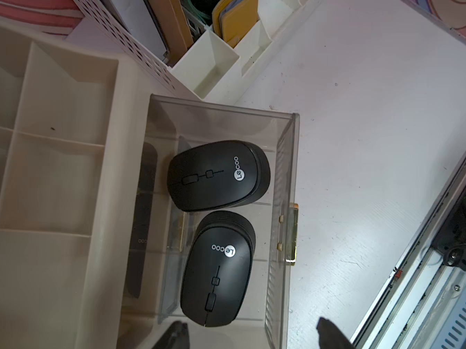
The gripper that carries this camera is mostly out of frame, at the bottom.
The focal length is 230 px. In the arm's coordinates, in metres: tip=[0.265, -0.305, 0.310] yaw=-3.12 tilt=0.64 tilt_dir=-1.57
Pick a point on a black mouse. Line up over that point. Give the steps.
Black mouse: pixel (218, 266)
Going straight down, the gripper lands at: (248, 286)
Error right in the picture: about -0.028 m
Error up in the picture: about 0.018 m
Picture right, in the arm's axes = (cos(yaw), sin(yaw)) = (cos(-3.12), sin(-3.12)) = (-1.000, -0.022)
Picture up, in the arm's axes = (-sin(yaw), cos(yaw)) = (0.022, -1.000)
Move = error right * picture right + error up * picture up = -0.028 * (-1.000, -0.022) + 0.018 * (0.022, -1.000) = (0.028, -0.017) m
Target = tip + move = (0.265, -0.305) + (0.028, -0.017) = (0.293, -0.322) m
Length of the move = sqrt(0.028^2 + (-0.017)^2) = 0.033 m
Already lined up (within 0.02 m)? 0.033 >= 0.02, so no
